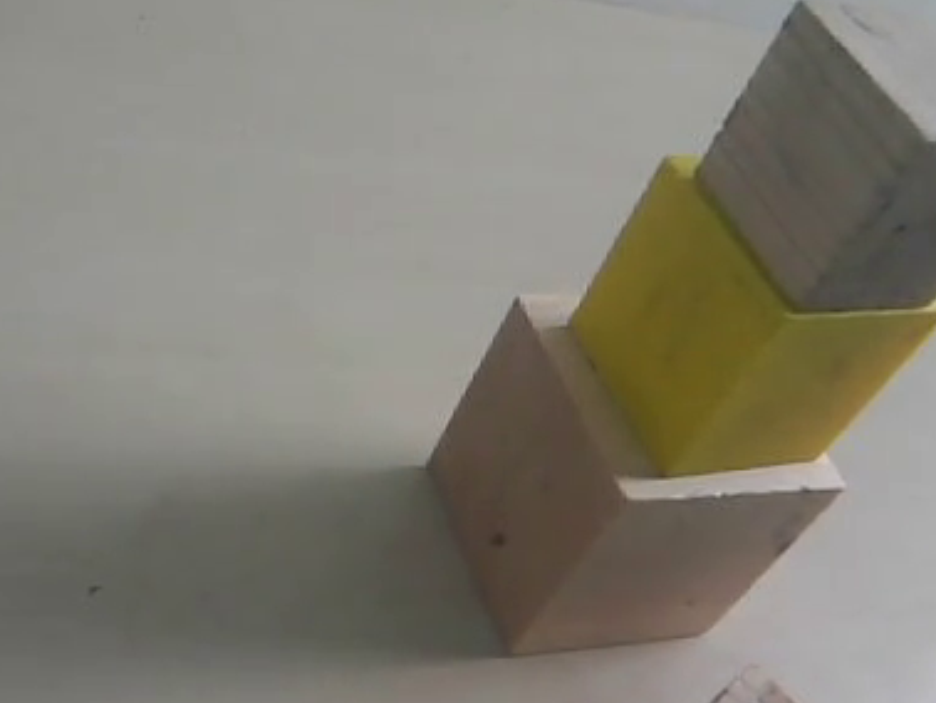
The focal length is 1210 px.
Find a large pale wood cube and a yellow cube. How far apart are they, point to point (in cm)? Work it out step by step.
Large pale wood cube: pixel (590, 550), depth ≈ 33.5 cm
Yellow cube: pixel (726, 379), depth ≈ 30.5 cm
Gap in the image plane ≈ 5.2 cm
Depth gap = 33.5 - 30.5 = 3.0 cm
Straight-line distance = √(gap in the image plane² + depth gap²) = √(5.2² + 3.0²) = 6.0 cm
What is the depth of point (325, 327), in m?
0.44
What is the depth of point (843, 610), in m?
0.45
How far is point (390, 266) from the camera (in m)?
0.47
